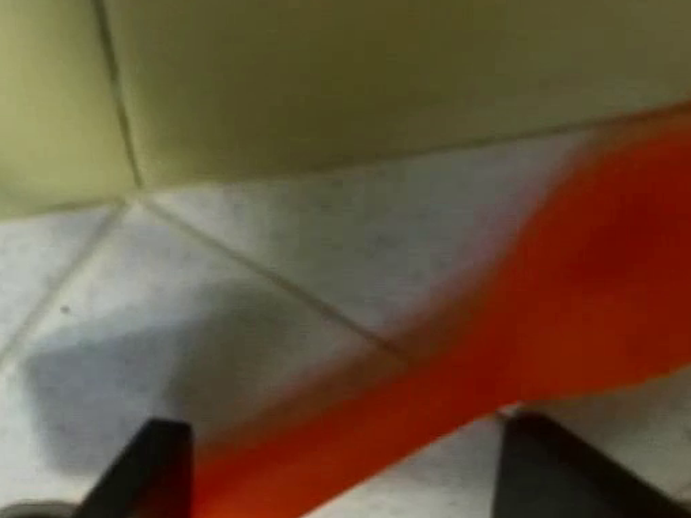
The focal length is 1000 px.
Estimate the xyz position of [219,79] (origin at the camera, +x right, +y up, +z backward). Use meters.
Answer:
(-0.015, 0.022, -0.122)

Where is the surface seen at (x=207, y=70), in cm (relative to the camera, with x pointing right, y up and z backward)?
(-1.7, 2.3, -12.1)

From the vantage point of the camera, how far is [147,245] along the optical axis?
13.8 cm

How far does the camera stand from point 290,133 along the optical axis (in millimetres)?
128

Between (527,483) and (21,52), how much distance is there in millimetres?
104

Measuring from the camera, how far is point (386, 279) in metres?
0.148

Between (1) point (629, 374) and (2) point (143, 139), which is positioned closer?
(2) point (143, 139)

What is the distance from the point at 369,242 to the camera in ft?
0.471

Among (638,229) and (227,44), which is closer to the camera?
(227,44)

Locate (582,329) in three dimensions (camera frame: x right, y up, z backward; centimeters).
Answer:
(3.3, -1.0, -15.1)

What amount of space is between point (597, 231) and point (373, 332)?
34mm

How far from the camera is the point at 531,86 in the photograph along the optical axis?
131 millimetres

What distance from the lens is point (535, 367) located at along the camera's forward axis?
0.154 meters

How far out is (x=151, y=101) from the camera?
4.81 inches

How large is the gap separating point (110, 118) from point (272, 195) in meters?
0.025

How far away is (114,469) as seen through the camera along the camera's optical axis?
13.2 cm

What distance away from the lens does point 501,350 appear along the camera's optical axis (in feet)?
0.503

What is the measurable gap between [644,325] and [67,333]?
8.3 centimetres
